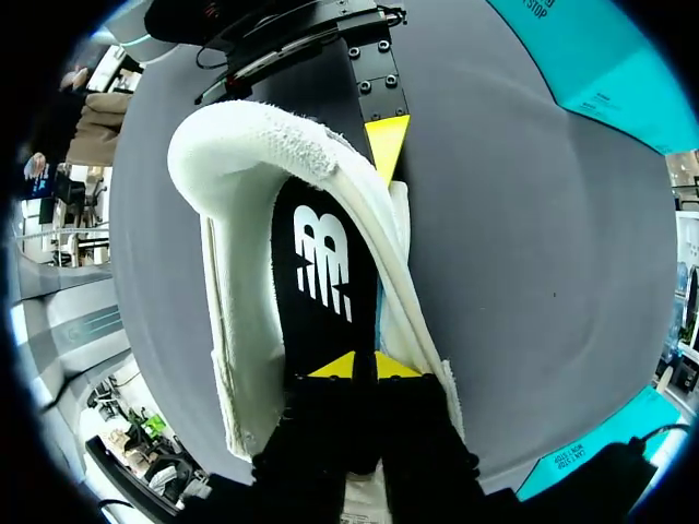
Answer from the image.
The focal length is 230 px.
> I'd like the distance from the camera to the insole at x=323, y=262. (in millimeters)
approx. 109 millimeters
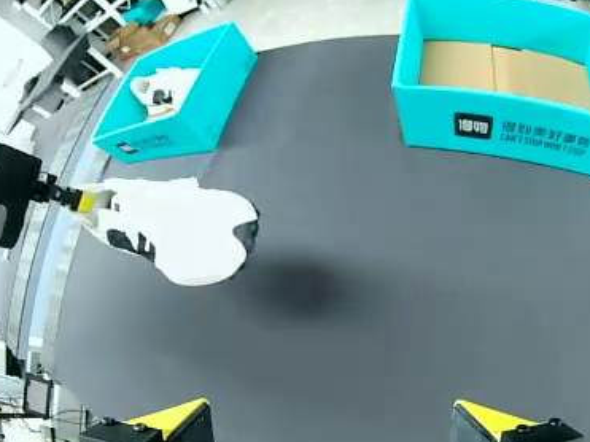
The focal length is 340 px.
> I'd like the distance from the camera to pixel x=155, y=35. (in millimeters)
approx. 2962 millimeters
